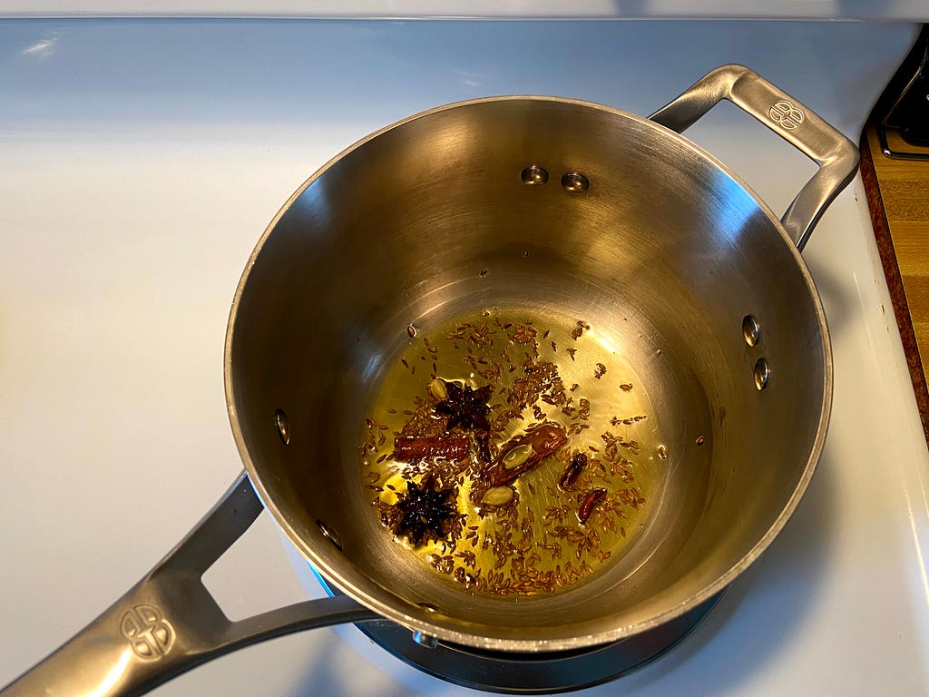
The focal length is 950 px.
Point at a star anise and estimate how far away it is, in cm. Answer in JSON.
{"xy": [425, 511], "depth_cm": 40.8}
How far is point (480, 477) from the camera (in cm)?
42.0
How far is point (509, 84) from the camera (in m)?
0.439
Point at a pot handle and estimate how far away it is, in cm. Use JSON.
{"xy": [784, 126], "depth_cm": 36.2}
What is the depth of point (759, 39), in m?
0.412
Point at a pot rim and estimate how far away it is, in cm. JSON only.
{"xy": [423, 615], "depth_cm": 31.0}
